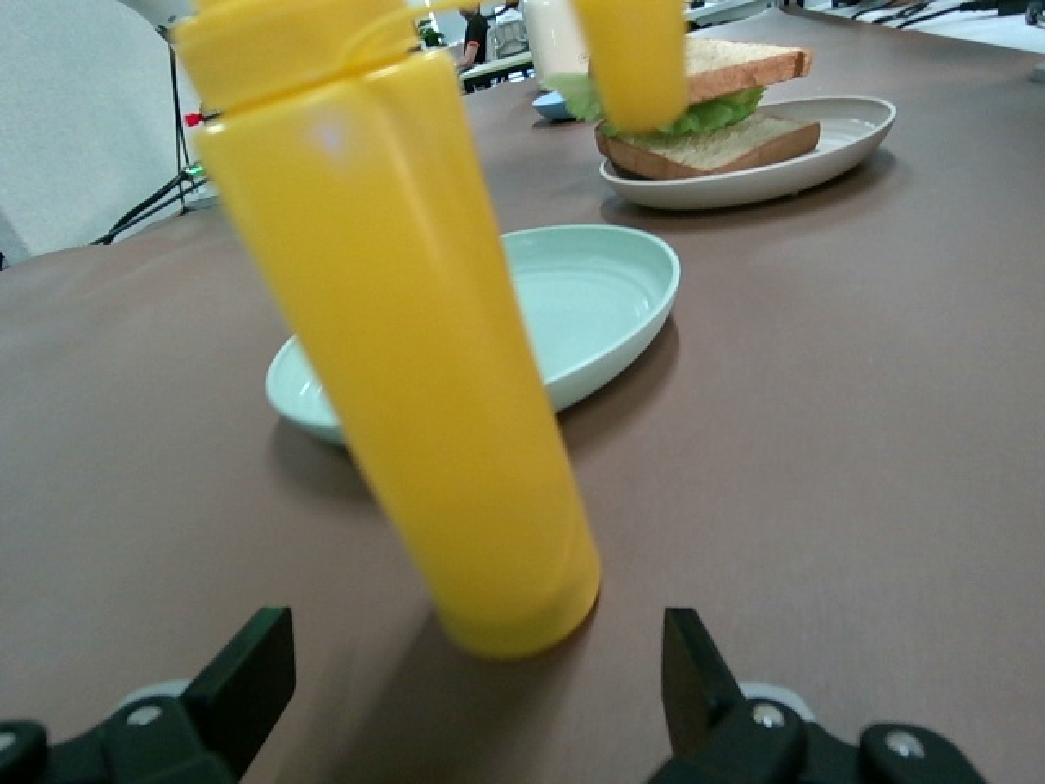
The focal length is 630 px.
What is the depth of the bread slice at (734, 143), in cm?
44.8
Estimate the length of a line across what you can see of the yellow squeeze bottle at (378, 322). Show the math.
Real size ~ 4.1 cm
Edges: (304, 345), (510, 284)
Size in pixels = sqrt((510 - 304)**2 + (345 - 284)**2) = 215 px
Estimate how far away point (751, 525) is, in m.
0.176
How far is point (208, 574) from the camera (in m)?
0.221
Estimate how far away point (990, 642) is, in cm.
13.3
